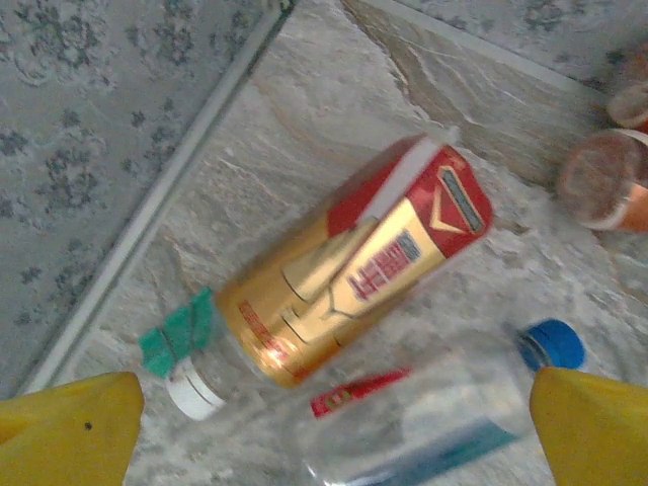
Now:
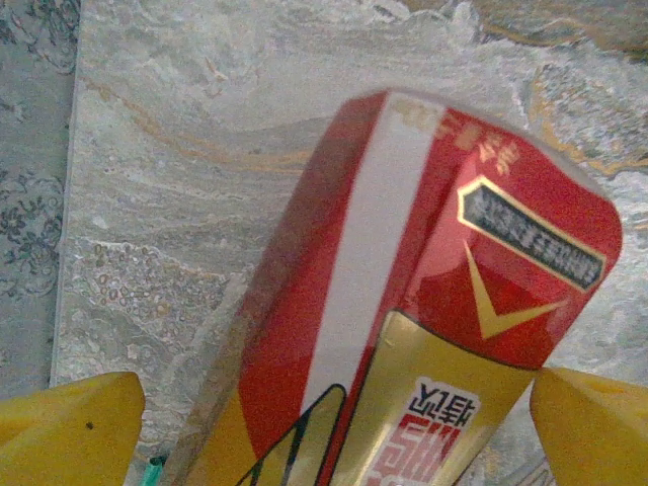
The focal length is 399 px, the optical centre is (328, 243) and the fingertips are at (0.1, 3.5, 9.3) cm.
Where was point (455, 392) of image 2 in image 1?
[414, 244]
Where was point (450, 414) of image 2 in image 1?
[409, 254]
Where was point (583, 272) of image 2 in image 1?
[475, 224]
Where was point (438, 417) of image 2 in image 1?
[405, 252]
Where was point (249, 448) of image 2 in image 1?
[325, 233]
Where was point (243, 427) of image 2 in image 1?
[322, 226]
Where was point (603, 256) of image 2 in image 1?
[484, 223]
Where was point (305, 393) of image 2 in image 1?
[358, 217]
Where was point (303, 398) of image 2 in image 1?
[357, 218]
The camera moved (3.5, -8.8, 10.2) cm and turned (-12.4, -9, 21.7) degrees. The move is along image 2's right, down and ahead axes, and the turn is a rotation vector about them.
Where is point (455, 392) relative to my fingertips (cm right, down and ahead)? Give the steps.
Match in image 1: (414, 244)
Lens distortion: small
Corrected for the turn = (414, 244) rotated by (12.4, 9, -21.7) degrees = (462, 109)
Parallax in y = 109 - 392 = -283 px
Pixels from centre = 109 - 243 = -134 px
Depth = (focal length · move down - pixels from centre · move ahead) / parallax = (399 · (-8.8) - (-134) · 10.2) / (-283) = (-3511.2 - (-1366.8)) / (-283) = -2144.4 / (-283) = 7.6 cm
Right of the camera = (x - centre x) · depth / focal length = (455 - 328) · 7.6 / 399 = 2.4 cm
Down from the camera = (y - centre y) · depth / focal length = (392 - 243) · 7.6 / 399 = 2.8 cm
From the fingertips = (right, down, depth) - fingertips = (2.4, 2.8, 7.6) - (0.1, 3.5, 9.3) = (2.3, -0.7, -1.7) cm
Would the fingertips close on that exact spot? maybe
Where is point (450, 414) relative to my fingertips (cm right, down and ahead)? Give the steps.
Match in image 1: (409, 254)
Lens distortion: small
Corrected for the turn = (409, 254) rotated by (12.4, 9, -21.7) degrees = (460, 121)
Parallax in y = 121 - 414 = -293 px
Pixels from centre = 121 - 243 = -122 px
Depth = (focal length · move down - pixels from centre · move ahead) / parallax = (399 · (-8.8) - (-122) · 10.2) / (-293) = (-3511.2 - (-1244.4)) / (-293) = -2266.8 / (-293) = 7.7 cm
Right of the camera = (x - centre x) · depth / focal length = (450 - 328) · 7.7 / 399 = 2.4 cm
Down from the camera = (y - centre y) · depth / focal length = (414 - 243) · 7.7 / 399 = 3.3 cm
From the fingertips = (right, down, depth) - fingertips = (2.4, 3.3, 7.7) - (0.1, 3.5, 9.3) = (2.3, -0.2, -1.6) cm
Would the fingertips close on that exact spot? maybe
